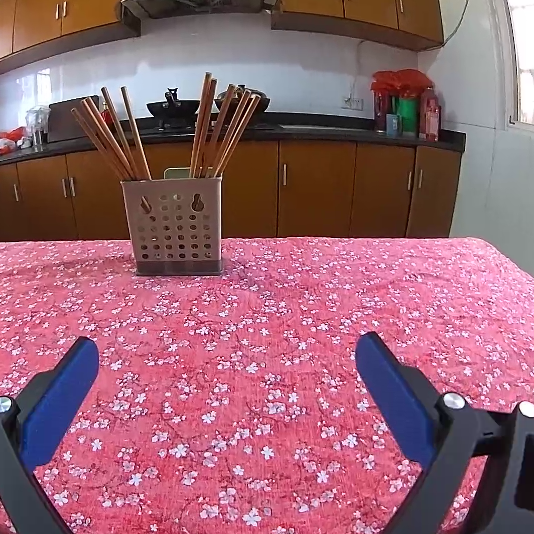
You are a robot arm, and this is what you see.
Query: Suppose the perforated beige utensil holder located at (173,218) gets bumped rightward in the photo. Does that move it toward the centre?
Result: Yes
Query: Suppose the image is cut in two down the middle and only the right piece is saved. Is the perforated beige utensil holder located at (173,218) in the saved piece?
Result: No
